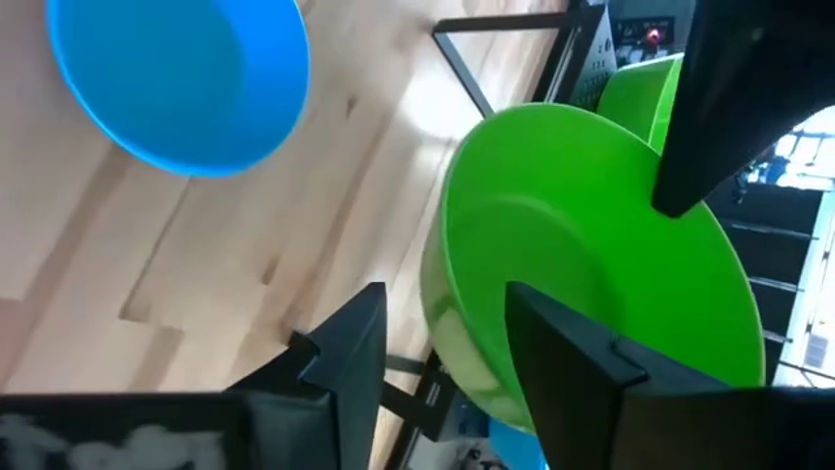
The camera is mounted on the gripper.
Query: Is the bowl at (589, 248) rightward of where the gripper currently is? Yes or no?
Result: yes
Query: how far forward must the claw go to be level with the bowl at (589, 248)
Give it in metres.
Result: The bowl at (589, 248) is 0.075 metres ahead.
